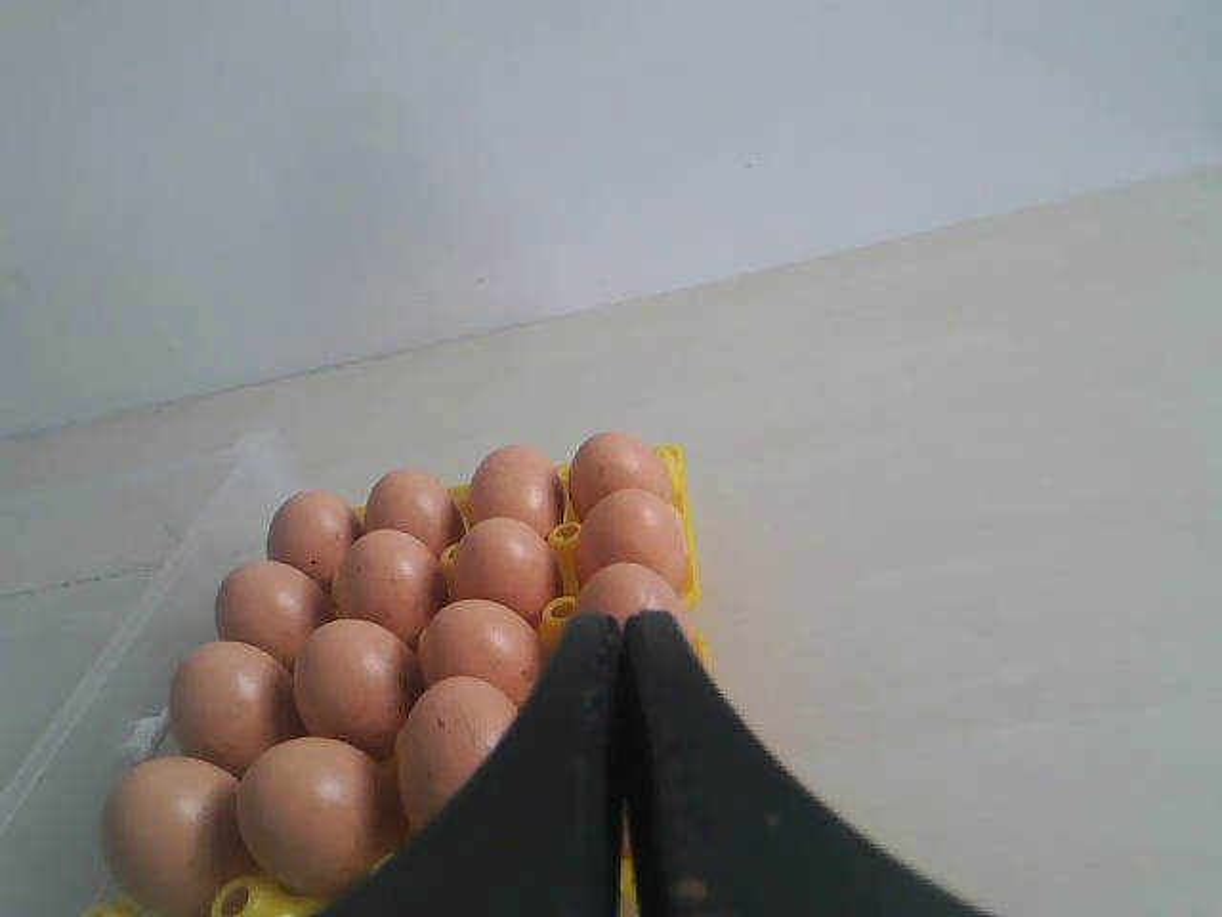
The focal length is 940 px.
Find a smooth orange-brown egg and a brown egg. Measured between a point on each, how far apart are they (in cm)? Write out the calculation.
Smooth orange-brown egg: pixel (503, 562), depth ≈ 34.9 cm
Brown egg: pixel (231, 692), depth ≈ 32.6 cm
Offset in the image plane ≈ 9.9 cm
Depth offset = 34.9 - 32.6 = 2.3 cm
Straight-line distance = √(offset in the image plane² + depth offset²) = √(9.9² + 2.3²) = 10.2 cm
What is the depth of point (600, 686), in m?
0.095
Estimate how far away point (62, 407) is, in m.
0.746
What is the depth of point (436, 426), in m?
0.605
